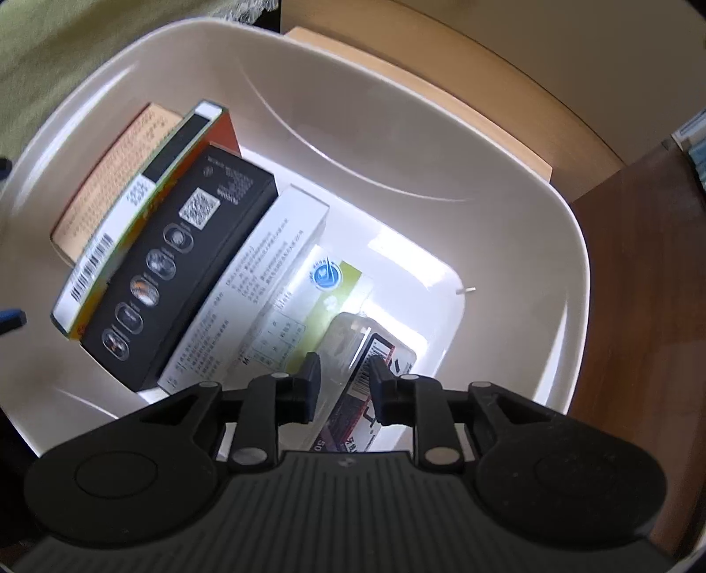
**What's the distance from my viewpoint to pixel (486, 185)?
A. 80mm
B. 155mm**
B

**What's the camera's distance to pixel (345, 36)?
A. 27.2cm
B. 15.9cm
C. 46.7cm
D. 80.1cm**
A

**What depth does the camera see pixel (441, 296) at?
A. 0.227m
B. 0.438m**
A

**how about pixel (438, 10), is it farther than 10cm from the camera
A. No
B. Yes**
B

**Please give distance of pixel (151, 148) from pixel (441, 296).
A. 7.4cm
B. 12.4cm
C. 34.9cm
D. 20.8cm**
D

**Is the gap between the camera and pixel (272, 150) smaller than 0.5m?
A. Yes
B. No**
A

